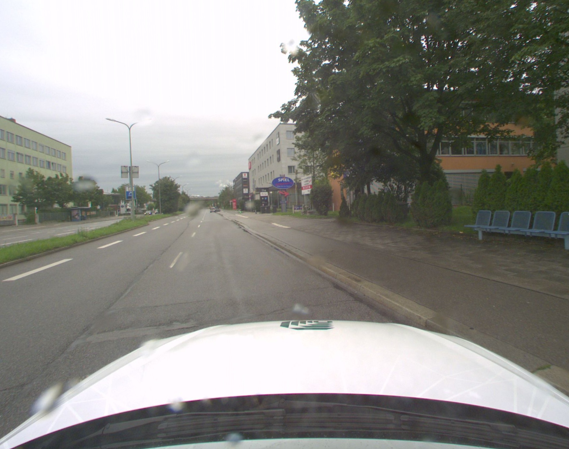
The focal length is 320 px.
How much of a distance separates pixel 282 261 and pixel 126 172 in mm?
33306

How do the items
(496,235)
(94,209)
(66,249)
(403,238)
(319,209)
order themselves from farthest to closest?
(94,209), (319,209), (66,249), (403,238), (496,235)

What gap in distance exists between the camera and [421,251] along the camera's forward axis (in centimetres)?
777

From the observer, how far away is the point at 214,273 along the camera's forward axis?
7.68 m

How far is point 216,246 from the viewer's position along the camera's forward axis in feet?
41.9

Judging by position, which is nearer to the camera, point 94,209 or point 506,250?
point 506,250

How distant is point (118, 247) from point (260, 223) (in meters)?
11.8

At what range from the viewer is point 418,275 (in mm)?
5846

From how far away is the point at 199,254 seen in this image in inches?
420

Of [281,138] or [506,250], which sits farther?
[281,138]

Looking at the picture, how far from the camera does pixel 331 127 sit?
1239 centimetres

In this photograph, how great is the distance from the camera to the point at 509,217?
774 cm

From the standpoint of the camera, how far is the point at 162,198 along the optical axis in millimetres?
68133

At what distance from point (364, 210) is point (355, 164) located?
125 inches

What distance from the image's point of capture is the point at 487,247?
7388mm

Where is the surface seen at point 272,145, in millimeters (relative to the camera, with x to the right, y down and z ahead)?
(-2145, -15718, 63189)

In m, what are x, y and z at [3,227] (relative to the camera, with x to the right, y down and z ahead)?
(-34.85, 0.27, 42.11)

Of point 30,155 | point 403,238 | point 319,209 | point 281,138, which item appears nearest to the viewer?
point 403,238

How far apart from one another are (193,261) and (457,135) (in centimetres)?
1313

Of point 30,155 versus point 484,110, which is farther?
point 30,155

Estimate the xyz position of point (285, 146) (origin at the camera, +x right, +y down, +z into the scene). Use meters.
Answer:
(0.27, -13.73, 55.88)

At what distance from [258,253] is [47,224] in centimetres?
5597

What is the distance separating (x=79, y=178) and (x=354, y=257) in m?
73.9
